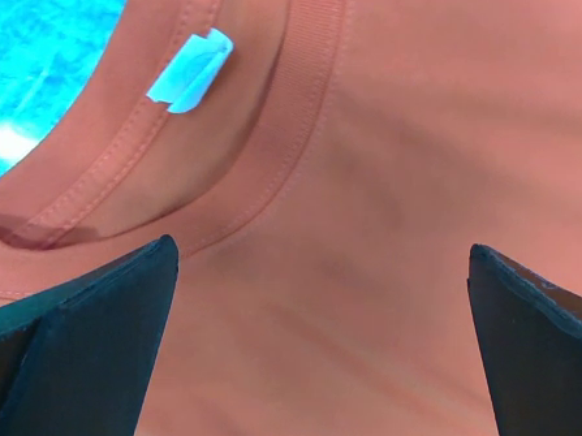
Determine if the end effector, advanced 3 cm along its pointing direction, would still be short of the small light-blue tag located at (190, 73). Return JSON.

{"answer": true}

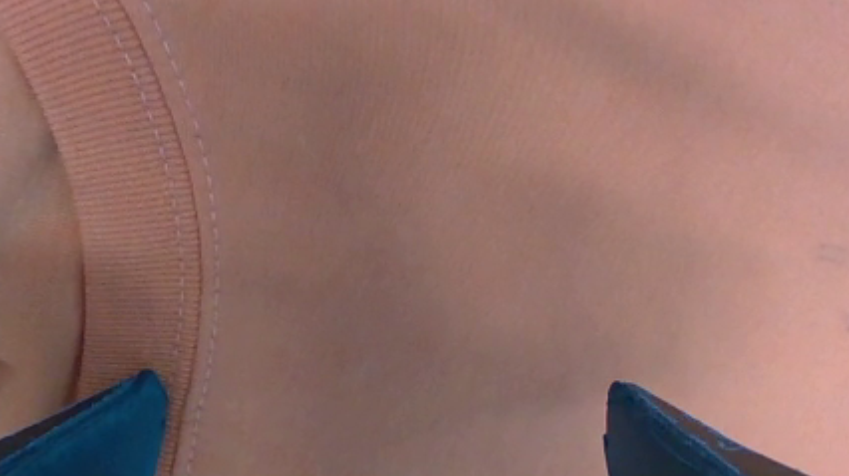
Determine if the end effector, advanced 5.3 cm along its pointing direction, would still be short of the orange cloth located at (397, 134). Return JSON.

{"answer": false}

